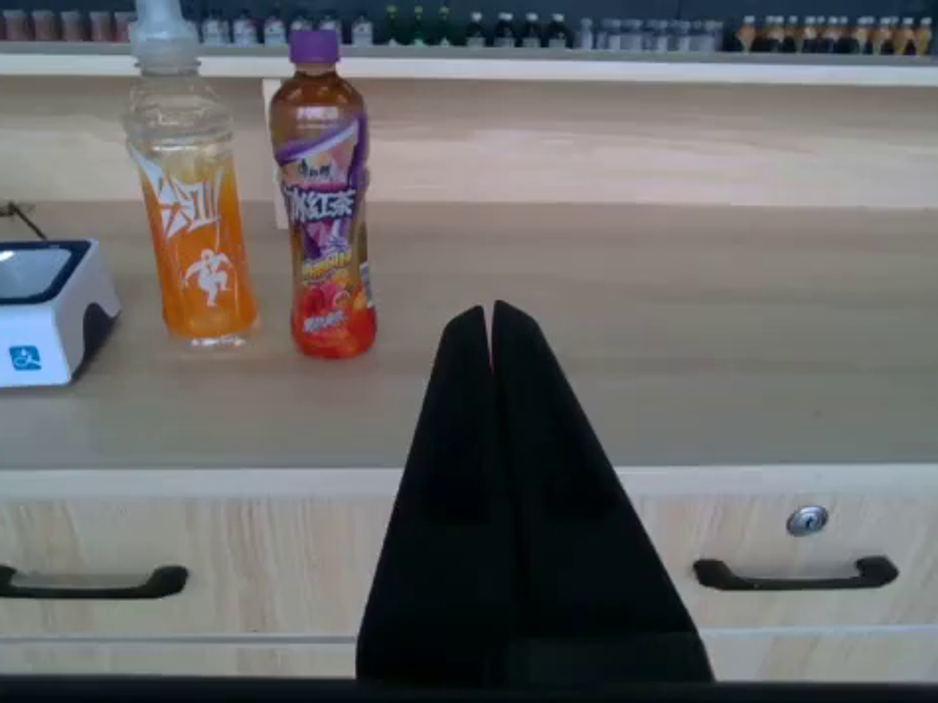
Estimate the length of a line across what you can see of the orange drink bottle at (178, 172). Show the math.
Physical size ≈ 6.0 cm
Endpoints: (138, 178), (234, 166)
Size in the image = sqrt((234 - 138)^2 + (178 - 166)^2) = 97 px
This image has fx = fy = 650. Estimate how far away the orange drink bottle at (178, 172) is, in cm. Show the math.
Distance from the camera = focal length * physical size / size in the image = 650 * 6.0 / 97 = 40.2 cm
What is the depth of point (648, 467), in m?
0.405
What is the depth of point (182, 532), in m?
0.386
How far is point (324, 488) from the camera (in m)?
0.377
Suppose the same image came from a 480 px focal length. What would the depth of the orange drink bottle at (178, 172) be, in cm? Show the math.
Distance from the camera = focal length * physical size / size in the image = 480 * 6.0 / 97 = 29.7 cm
